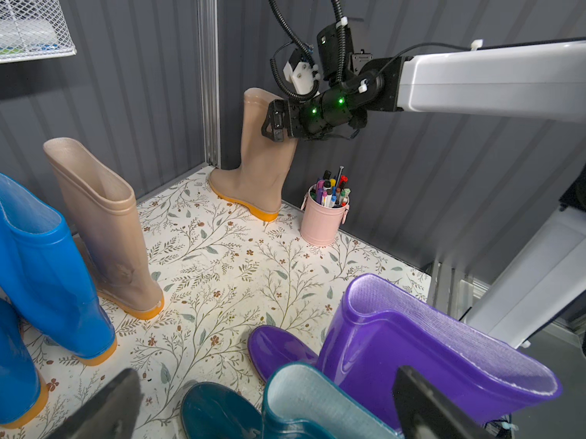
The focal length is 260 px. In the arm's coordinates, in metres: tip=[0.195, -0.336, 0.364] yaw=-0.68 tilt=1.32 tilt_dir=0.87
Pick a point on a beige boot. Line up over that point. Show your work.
Beige boot: at (108, 247)
Spot straight below the gripper: below the picture
Gap right in the picture ≈ -0.193 m
Gap up in the picture ≈ 0.210 m
Picture right, in the arm's axes = (cos(yaw), sin(yaw)) = (cos(-0.68), sin(-0.68)) = (0.778, -0.629)
Picture up, in the arm's axes = (-sin(yaw), cos(yaw)) = (0.629, 0.778)
Move = gap right * picture right + gap up * picture up = -0.193 * (0.778, -0.629) + 0.210 * (0.629, 0.778) = (-0.018, 0.285) m
Goal = tip + move = (0.195, -0.336) + (-0.018, 0.285) = (0.177, -0.051) m
Distance to move = sqrt((-0.018)^2 + 0.285^2) = 0.286 m
Lined up to begin with (within 0.02 m)? 0.286 >= 0.02, so no
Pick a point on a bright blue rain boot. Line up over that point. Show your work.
Bright blue rain boot: at (13, 229)
Spot straight below the gripper: below the picture
Gap right in the picture ≈ -0.223 m
Gap up in the picture ≈ 0.142 m
Picture right, in the arm's axes = (cos(yaw), sin(yaw)) = (cos(-0.68), sin(-0.68)) = (0.778, -0.629)
Picture up, in the arm's axes = (-sin(yaw), cos(yaw)) = (0.629, 0.778)
Move = gap right * picture right + gap up * picture up = -0.223 * (0.778, -0.629) + 0.142 * (0.629, 0.778) = (-0.084, 0.251) m
Goal = tip + move = (0.195, -0.336) + (-0.084, 0.251) = (0.111, -0.085) m
Distance to move = sqrt((-0.084)^2 + 0.251^2) = 0.265 m
Lined up to begin with (within 0.02 m)? 0.265 >= 0.02, so no
